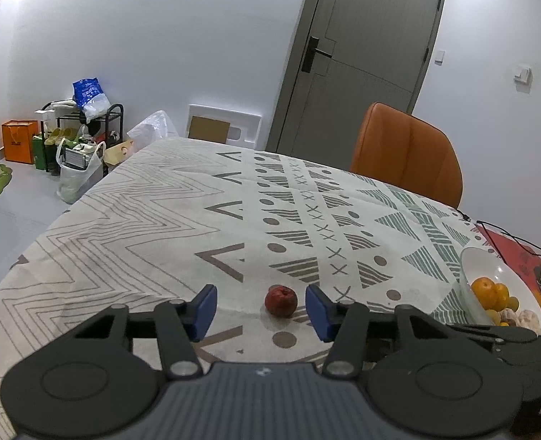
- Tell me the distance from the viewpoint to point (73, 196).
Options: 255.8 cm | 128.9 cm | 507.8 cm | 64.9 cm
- 128.9 cm
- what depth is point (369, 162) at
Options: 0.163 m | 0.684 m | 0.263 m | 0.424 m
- 0.684 m
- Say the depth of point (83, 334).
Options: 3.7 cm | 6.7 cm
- 6.7 cm
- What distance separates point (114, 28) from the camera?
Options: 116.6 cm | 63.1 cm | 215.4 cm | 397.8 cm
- 116.6 cm
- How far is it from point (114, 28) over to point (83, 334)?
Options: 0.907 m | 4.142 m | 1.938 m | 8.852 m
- 1.938 m
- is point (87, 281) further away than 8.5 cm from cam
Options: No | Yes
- Yes
